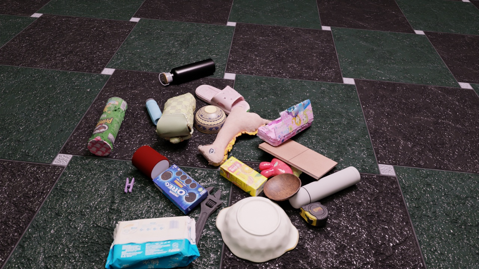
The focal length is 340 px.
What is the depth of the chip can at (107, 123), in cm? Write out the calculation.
Opposite edges: (117, 97), (96, 155)
Physical size parallel to the image plane ≈ 20.1 cm
Apparent size = √((117 − 96)² + (155 − 97)²) = 62 px
Depth = focal length × physical size / apparent size = 340 × 20.1 / 62 = 110.2 cm
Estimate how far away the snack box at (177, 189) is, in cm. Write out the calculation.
Opposite edges: (163, 171), (198, 204)
Physical size parallel to the image plane ≈ 13.3 cm
Apparent size = √((198 − 163)² + (204 − 171)²) = 48 px
Depth = focal length × physical size / apparent size = 340 × 13.3 / 48 = 94.2 cm
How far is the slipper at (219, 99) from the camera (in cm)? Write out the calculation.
Opposite edges: (201, 85), (247, 111)
Physical size parallel to the image plane ≈ 19.5 cm
Apparent size = √((247 − 201)² + (111 − 85)²) = 53 px
Depth = focal length × physical size / apparent size = 340 × 19.5 / 53 = 125.1 cm
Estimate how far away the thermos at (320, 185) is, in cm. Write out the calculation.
Opposite edges: (289, 202), (358, 172)
Physical size parallel to the image plane ≈ 21.5 cm
Apparent size = √((358 − 289)² + (202 − 172)²) = 75 px
Depth = focal length × physical size / apparent size = 340 × 21.5 / 75 = 97.5 cm
